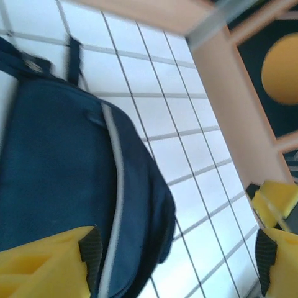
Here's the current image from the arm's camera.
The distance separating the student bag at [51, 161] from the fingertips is 212 mm.
